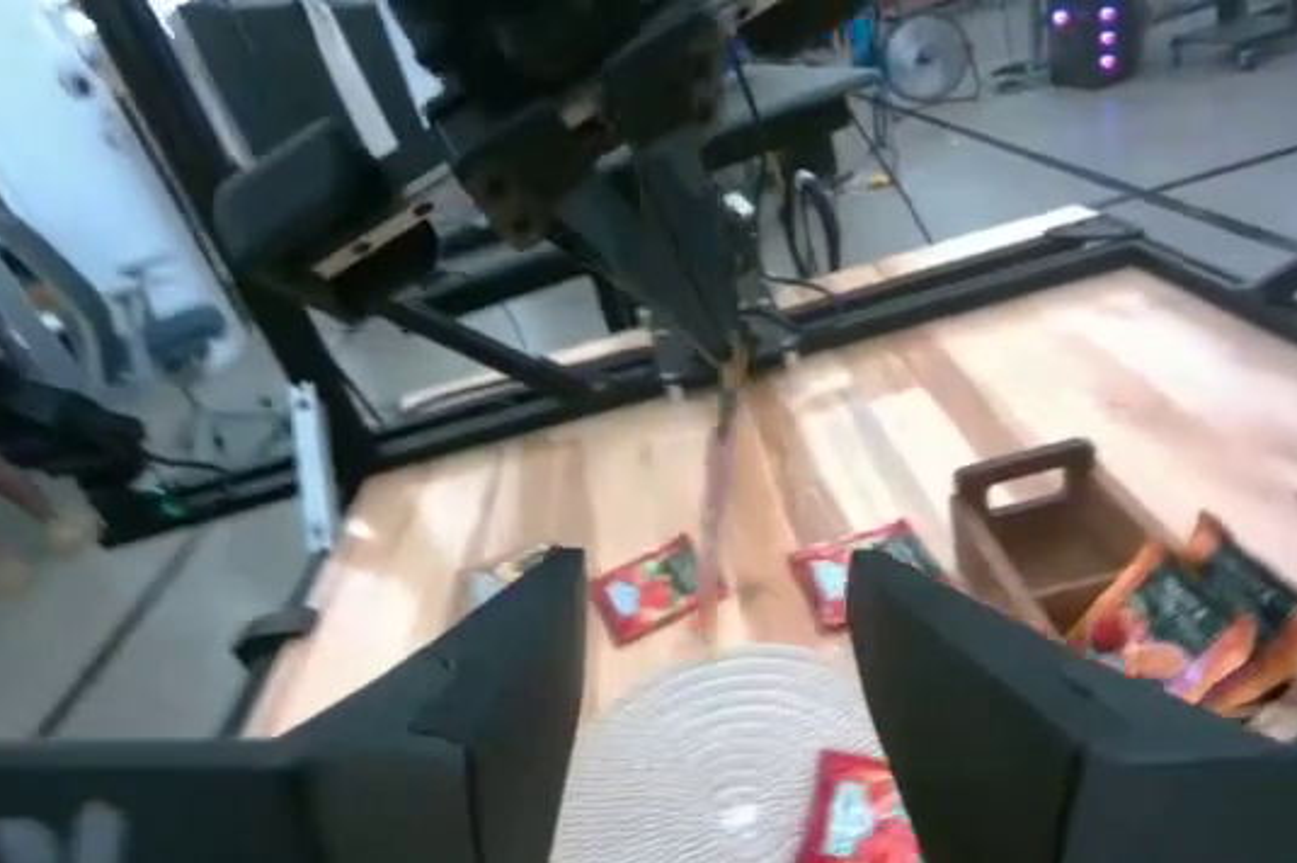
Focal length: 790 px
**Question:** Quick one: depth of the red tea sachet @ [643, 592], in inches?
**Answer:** Approximately 19.3 inches

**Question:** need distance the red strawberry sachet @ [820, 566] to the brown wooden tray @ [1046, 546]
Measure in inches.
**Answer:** Approximately 4.7 inches

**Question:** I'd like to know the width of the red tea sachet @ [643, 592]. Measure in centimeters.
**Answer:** Approximately 6.5 centimeters

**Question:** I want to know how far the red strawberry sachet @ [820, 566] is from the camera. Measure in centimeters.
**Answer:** Approximately 46.0 centimeters

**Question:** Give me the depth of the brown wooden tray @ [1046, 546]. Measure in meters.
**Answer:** Approximately 0.416 meters

